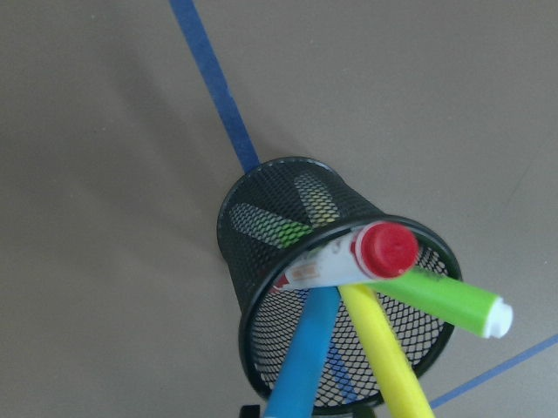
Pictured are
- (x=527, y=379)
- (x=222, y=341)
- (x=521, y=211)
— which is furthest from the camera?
(x=527, y=379)

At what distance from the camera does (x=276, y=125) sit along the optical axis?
0.211m

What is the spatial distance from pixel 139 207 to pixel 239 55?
92 millimetres

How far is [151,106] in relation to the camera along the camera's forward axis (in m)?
0.192

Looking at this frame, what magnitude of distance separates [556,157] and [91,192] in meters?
0.287

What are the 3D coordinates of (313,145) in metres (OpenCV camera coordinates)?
(0.019, -0.035, 0.221)

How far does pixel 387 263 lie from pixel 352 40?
0.139 meters

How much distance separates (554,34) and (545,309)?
0.213m

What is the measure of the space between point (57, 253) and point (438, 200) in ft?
0.730

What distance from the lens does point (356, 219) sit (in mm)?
123

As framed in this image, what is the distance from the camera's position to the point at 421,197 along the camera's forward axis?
25.2 cm

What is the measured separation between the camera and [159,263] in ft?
0.734

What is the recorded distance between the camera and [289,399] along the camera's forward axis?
0.116m

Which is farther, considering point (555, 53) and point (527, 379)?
point (527, 379)

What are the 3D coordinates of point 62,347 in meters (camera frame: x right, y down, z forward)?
(-0.123, 0.078, 0.229)

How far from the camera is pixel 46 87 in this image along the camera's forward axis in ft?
0.585

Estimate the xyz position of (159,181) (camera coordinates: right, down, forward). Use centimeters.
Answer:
(-6.1, -1.5, 20.7)

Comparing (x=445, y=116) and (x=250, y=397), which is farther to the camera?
(x=250, y=397)

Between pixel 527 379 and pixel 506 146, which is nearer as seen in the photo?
pixel 506 146

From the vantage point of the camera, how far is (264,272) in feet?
0.443

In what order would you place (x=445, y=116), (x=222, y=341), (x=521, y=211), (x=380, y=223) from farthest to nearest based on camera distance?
(x=521, y=211) → (x=222, y=341) → (x=445, y=116) → (x=380, y=223)

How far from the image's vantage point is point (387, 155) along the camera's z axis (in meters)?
0.235

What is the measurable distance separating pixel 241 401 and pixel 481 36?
272 millimetres
